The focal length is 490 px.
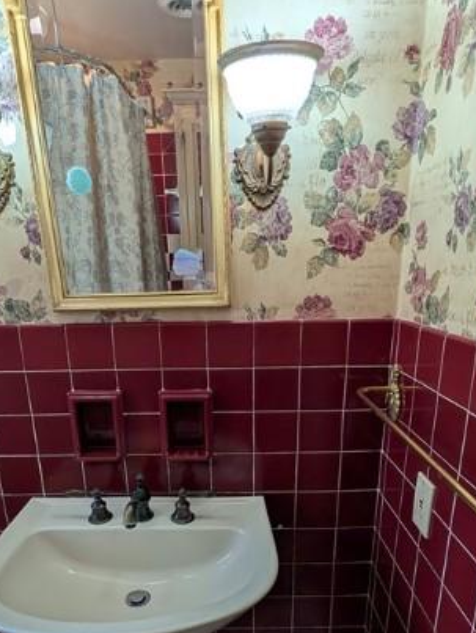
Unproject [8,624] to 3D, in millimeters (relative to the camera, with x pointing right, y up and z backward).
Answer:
(-426, -570, -783)

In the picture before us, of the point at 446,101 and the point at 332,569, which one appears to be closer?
the point at 446,101

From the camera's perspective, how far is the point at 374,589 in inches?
47.9

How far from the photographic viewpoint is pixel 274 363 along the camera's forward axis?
118cm

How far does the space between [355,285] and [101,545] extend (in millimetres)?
885

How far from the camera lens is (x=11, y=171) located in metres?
1.15

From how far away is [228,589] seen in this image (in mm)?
968

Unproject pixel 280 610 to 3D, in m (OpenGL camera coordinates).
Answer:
(0.12, -0.85, -1.25)

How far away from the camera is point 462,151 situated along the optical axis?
0.94 meters

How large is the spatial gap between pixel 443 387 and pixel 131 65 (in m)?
0.91

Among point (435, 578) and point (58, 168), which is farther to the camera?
point (58, 168)

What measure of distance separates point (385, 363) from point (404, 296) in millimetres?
166

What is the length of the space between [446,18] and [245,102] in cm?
39

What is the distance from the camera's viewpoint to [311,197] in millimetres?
1164

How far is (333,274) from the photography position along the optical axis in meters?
1.18

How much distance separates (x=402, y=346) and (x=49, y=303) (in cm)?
83

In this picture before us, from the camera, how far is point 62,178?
1155 mm

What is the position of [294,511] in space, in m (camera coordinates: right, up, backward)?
(0.15, -0.53, -1.22)

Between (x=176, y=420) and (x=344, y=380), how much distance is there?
0.43 m

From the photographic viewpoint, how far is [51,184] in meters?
1.15
